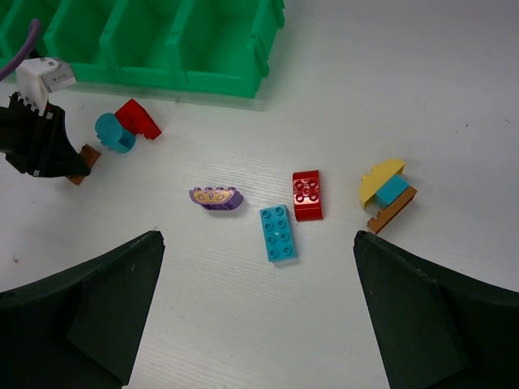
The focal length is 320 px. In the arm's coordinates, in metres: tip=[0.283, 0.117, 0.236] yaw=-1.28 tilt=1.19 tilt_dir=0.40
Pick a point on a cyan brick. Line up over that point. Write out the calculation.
Cyan brick: pixel (278, 233)
Spot straight below the gripper: (315, 274)
Offset right in the image: about -0.037 m
Offset up in the image: about 0.046 m
Image right, in the arm's axes = (cos(yaw), sin(yaw)) = (cos(-1.28), sin(-1.28)) = (0.287, -0.958)
Image up, in the arm's axes = (-sin(yaw), cos(yaw)) = (0.958, 0.287)
Move = offset right * image right + offset up * image up = -0.037 * (0.287, -0.958) + 0.046 * (0.958, 0.287) = (0.033, 0.049) m
New position = tip + move = (0.283, 0.117) + (0.033, 0.049) = (0.316, 0.166) m
Distance to move = sqrt(0.033^2 + 0.049^2) = 0.059 m
Lined up to begin with (within 0.02 m)? 0.059 >= 0.02, so no
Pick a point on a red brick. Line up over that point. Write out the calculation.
Red brick: pixel (307, 195)
Spot straight below the gripper: (315, 274)
Offset right in the image: about -0.001 m
Offset up in the image: about 0.089 m
Image right, in the arm's axes = (cos(yaw), sin(yaw)) = (cos(-1.28), sin(-1.28)) = (0.287, -0.958)
Image up, in the arm's axes = (-sin(yaw), cos(yaw)) = (0.958, 0.287)
Move = offset right * image right + offset up * image up = -0.001 * (0.287, -0.958) + 0.089 * (0.958, 0.287) = (0.085, 0.027) m
New position = tip + move = (0.283, 0.117) + (0.085, 0.027) = (0.368, 0.144) m
Distance to move = sqrt(0.085^2 + 0.027^2) = 0.089 m
Lined up to begin with (within 0.02 m)? 0.089 >= 0.02, so no
